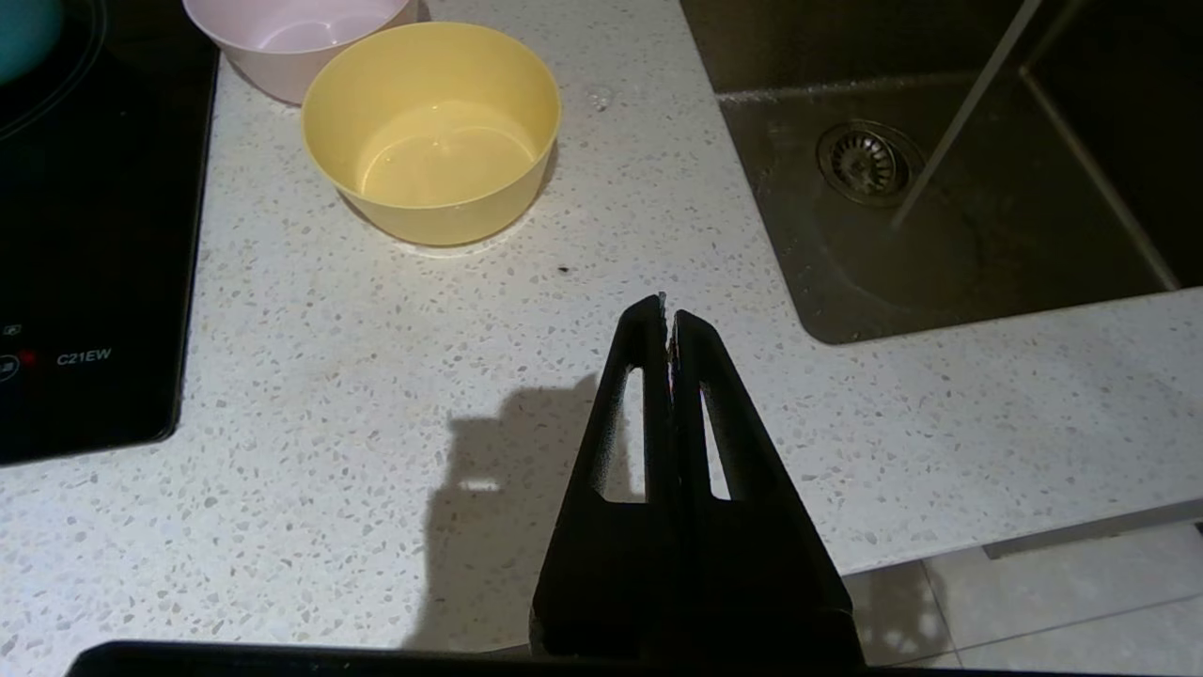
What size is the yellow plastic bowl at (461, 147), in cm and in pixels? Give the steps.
Physical size ~ 12.1 cm
Opposite edges: (357, 43), (525, 211)
Apparent size = sqrt((525 - 357)**2 + (211 - 43)**2) = 238 px
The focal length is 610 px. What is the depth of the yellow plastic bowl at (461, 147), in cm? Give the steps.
Depth = focal length * physical size / apparent size = 610 * 12.1 / 238 = 31.0 cm
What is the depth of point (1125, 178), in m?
0.639
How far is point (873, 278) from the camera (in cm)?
60.0
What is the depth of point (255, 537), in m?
0.246
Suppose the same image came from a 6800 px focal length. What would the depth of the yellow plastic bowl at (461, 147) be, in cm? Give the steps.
Depth = focal length * physical size / apparent size = 6800 * 12.1 / 238 = 345.7 cm
